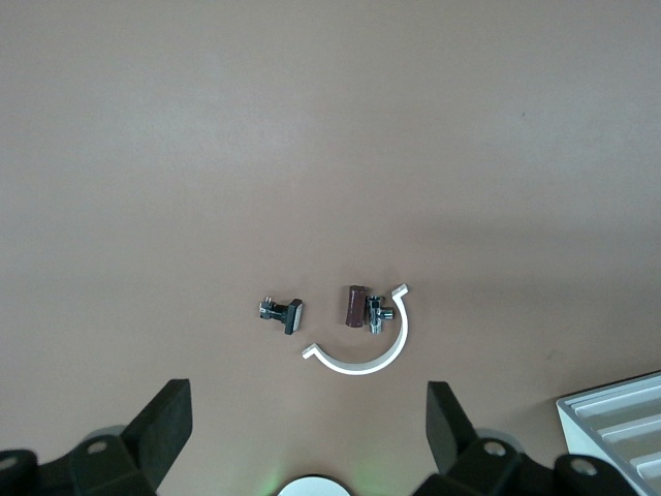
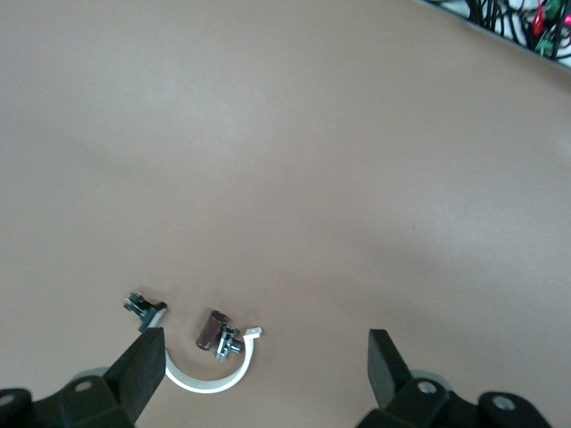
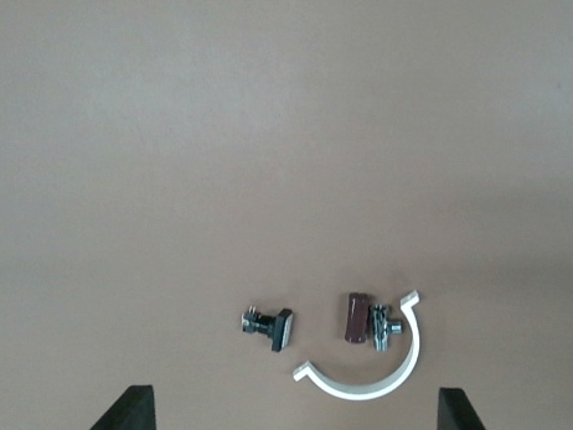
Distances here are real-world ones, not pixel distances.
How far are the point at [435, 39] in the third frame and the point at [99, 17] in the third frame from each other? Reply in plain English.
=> The point at [99, 17] in the third frame lies at a distance from the point at [435, 39] in the third frame of about 16 inches.
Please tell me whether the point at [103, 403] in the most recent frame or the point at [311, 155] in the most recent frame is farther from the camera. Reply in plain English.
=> For the point at [103, 403] in the most recent frame versus the point at [311, 155] in the most recent frame, the deeper object is the point at [103, 403] in the most recent frame.
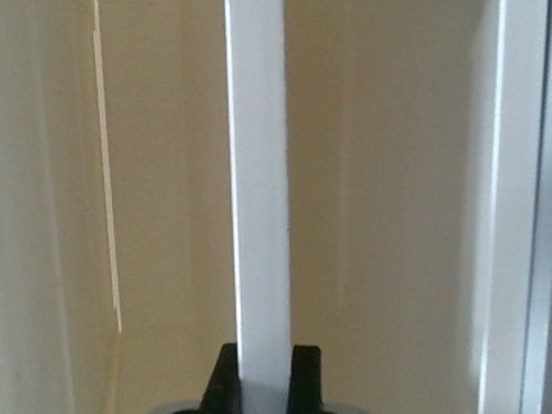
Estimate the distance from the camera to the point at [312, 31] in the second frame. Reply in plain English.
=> Looking through the camera, the point at [312, 31] in the second frame is about 21 inches away.
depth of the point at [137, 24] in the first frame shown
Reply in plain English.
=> Seen from the camera, the point at [137, 24] in the first frame shown lies at a depth of 22 inches.
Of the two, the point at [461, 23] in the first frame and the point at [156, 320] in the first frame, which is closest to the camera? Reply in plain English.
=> Depth-wise, of the point at [461, 23] in the first frame and the point at [156, 320] in the first frame, the nearer is the point at [461, 23] in the first frame.
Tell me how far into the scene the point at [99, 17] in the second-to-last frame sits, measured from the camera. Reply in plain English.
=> Looking through the camera, the point at [99, 17] in the second-to-last frame is about 24 inches away.
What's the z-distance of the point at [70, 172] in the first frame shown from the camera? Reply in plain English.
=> The estimated depth of the point at [70, 172] in the first frame shown from the camera is 24 inches.
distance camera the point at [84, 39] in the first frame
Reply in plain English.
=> The distance between the lens and the point at [84, 39] in the first frame is 23 inches.
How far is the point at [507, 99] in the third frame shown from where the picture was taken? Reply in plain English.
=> From the lens, the point at [507, 99] in the third frame shown is about 22 inches away.
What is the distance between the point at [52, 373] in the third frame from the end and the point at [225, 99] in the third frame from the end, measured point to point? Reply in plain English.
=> The real-world distance between the point at [52, 373] in the third frame from the end and the point at [225, 99] in the third frame from the end is approximately 23 inches.
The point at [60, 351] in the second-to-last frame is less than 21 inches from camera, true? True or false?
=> false
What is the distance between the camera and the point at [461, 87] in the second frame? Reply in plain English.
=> Seen from the camera, the point at [461, 87] in the second frame lies at a depth of 21 inches.
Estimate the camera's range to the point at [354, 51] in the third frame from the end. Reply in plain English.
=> Looking through the camera, the point at [354, 51] in the third frame from the end is about 21 inches away.
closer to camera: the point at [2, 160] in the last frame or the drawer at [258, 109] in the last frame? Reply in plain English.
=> Weighing the point at [2, 160] in the last frame against the drawer at [258, 109] in the last frame for camera distance, the nearer is the drawer at [258, 109] in the last frame.
